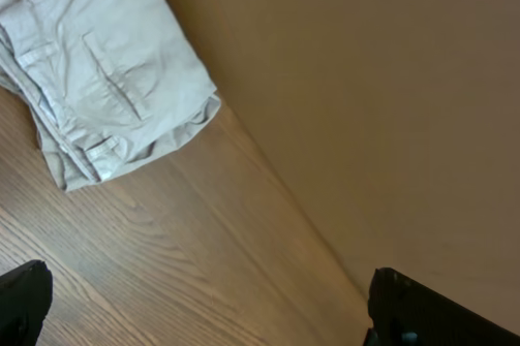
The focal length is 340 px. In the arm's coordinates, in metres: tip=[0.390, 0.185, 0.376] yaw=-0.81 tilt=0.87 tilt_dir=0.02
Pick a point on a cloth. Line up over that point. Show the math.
Cloth: pixel (83, 46)
Spot straight below the gripper: (8, 224)
Offset right in the image: about 0.057 m
Offset up in the image: about 0.221 m
Image right, in the arm's axes = (cos(yaw), sin(yaw)) = (cos(-0.81), sin(-0.81)) = (0.689, -0.724)
Image up, in the arm's axes = (-sin(yaw), cos(yaw)) = (0.724, 0.689)
Move = offset right * image right + offset up * image up = 0.057 * (0.689, -0.724) + 0.221 * (0.724, 0.689) = (0.199, 0.111) m
New position = tip + move = (0.390, 0.185) + (0.199, 0.111) = (0.589, 0.296) m
Length of the move = sqrt(0.199^2 + 0.111^2) = 0.228 m
Lined up to begin with (within 0.02 m)? 0.228 >= 0.02, so no
